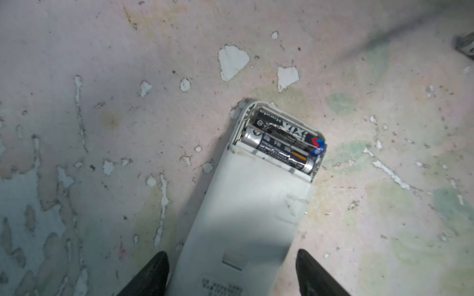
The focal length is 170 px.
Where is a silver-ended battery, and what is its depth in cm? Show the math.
Position in the image: (259, 140)
Endpoints: (243, 132), (313, 167)
Size in the image = √((313 − 243)² + (167 − 132)²) = 78 px
Physical size ≈ 4.4 cm
Depth = focal length × physical size / size in the image = 170 × 4.4 / 78 = 9.6 cm
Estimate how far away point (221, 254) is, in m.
0.086
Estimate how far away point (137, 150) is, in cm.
9.9
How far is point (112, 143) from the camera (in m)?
0.098
